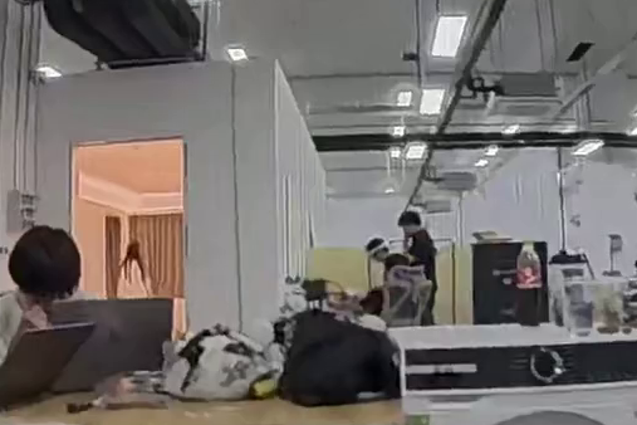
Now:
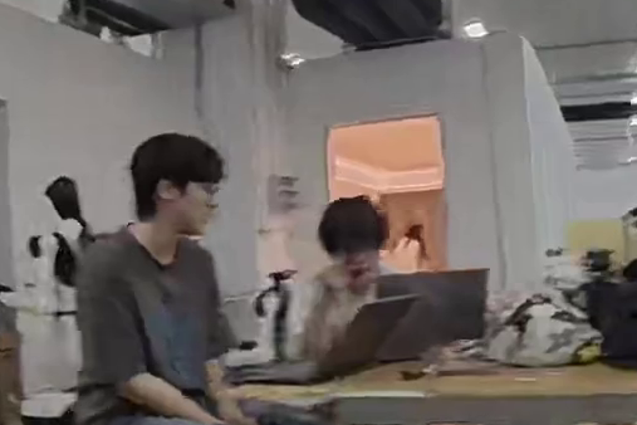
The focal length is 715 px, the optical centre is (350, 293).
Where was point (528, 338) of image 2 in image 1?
[201, 371]
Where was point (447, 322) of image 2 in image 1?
[131, 352]
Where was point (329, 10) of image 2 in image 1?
[82, 24]
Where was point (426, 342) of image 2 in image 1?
[105, 372]
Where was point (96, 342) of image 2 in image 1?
out of view
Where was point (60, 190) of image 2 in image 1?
out of view
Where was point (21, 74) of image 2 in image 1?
out of view
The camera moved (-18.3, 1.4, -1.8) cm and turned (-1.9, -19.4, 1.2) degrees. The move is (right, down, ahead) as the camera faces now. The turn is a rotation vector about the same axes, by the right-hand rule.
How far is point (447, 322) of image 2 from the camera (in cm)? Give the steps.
In image 1: (131, 352)
Lens distortion: too large to triangulate
Depth ≈ 171.9 cm
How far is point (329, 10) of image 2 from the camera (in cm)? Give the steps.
In image 1: (82, 24)
Lens distortion: too large to triangulate
Depth ≈ 567.5 cm
